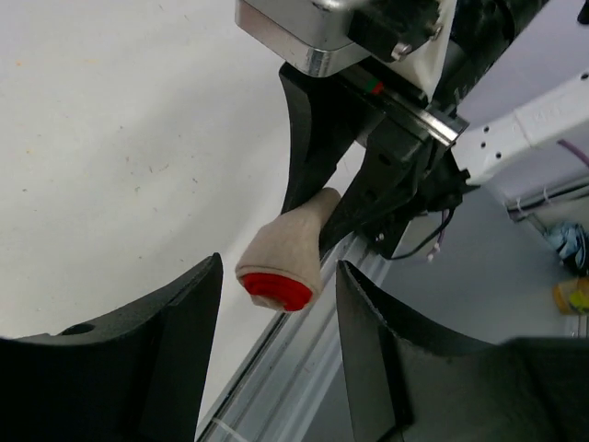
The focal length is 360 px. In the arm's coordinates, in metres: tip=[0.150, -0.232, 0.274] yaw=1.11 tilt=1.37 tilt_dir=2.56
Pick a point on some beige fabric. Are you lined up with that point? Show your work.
Beige fabric: at (282, 249)
Spot straight below the gripper: (161, 342)
Error right in the image ≈ 0.022 m
Error up in the image ≈ 0.027 m
Image right, in the arm's axes = (cos(yaw), sin(yaw)) = (cos(1.11), sin(1.11)) = (0.445, 0.896)
Image up, in the arm's axes = (-sin(yaw), cos(yaw)) = (-0.896, 0.445)
Move = error right · image right + error up · image up = 0.022 · (0.445, 0.896) + 0.027 · (-0.896, 0.445) = (-0.014, 0.032) m
New position = tip + move = (0.150, -0.232) + (-0.014, 0.032) = (0.136, -0.200) m
Distance to move = √((-0.014)² + 0.032²) = 0.035 m
Lined up (within 0.02 m)? 0.035 ≥ 0.02, so no
